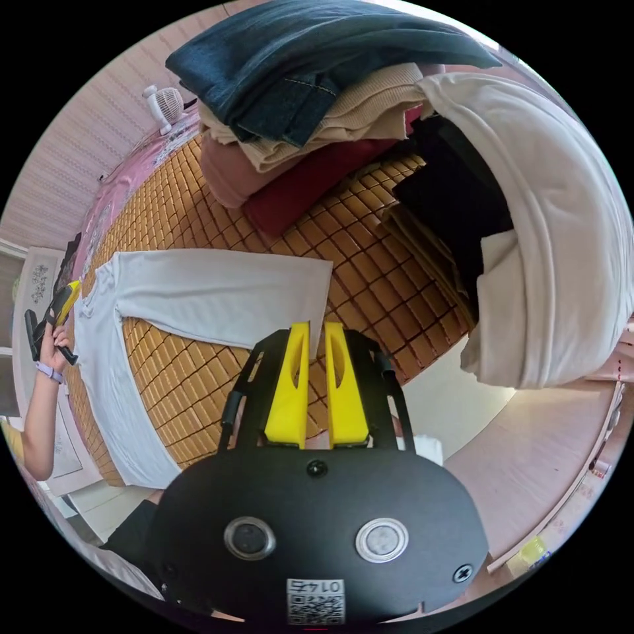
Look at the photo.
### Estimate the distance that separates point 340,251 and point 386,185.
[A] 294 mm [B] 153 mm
B

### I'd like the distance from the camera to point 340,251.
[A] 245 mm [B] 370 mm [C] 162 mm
A

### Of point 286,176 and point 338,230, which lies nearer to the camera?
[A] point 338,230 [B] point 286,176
B

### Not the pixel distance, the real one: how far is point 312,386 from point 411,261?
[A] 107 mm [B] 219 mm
B

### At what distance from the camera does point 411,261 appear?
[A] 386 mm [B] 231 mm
B

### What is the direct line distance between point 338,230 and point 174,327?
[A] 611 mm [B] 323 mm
B

